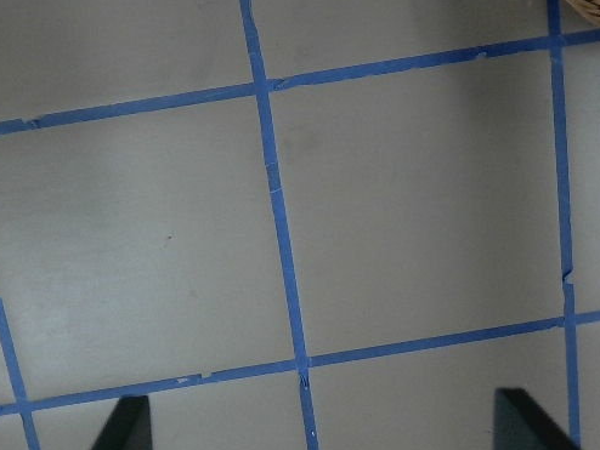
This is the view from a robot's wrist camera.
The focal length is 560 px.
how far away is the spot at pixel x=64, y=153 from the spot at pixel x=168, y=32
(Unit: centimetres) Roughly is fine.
13 centimetres
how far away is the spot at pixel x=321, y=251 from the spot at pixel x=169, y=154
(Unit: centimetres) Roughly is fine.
15 centimetres
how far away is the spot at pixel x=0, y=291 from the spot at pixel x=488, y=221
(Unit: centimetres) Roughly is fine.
41 centimetres
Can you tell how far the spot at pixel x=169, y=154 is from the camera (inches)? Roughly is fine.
18 inches
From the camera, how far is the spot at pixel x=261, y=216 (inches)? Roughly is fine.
18 inches
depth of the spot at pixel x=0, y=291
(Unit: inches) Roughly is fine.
18 inches
